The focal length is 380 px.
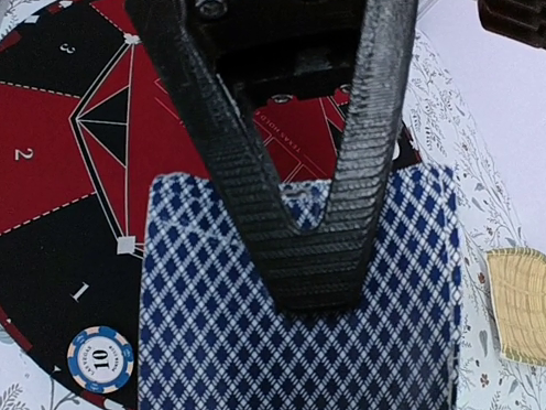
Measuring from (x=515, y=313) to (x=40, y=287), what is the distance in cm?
50.8

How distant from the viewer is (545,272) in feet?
1.48

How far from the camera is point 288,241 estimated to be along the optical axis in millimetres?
66

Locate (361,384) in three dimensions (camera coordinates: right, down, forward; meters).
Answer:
(0.015, 0.030, 0.056)

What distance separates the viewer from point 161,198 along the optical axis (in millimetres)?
70

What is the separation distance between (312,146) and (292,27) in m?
0.29

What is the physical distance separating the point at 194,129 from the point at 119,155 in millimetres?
221

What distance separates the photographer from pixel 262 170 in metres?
0.07

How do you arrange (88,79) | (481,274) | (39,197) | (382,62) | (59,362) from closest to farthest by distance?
(382,62), (59,362), (39,197), (88,79), (481,274)

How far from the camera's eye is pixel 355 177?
0.210 ft

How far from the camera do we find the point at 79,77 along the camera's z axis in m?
0.28

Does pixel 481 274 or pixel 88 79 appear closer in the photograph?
pixel 88 79

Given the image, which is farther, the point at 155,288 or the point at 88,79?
the point at 88,79

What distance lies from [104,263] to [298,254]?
20.2cm

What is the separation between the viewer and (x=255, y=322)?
63mm

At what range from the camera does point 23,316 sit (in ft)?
0.62

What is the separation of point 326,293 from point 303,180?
276 millimetres

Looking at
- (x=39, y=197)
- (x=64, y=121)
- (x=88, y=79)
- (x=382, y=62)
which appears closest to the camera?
(x=382, y=62)

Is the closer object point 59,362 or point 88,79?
point 59,362

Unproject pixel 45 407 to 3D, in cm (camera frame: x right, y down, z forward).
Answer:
(-13.7, 12.0, 17.4)

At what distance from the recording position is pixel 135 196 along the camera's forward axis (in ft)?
0.85

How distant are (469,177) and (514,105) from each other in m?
0.18

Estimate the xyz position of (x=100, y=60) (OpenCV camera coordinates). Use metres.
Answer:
(-0.154, -0.130, 0.295)
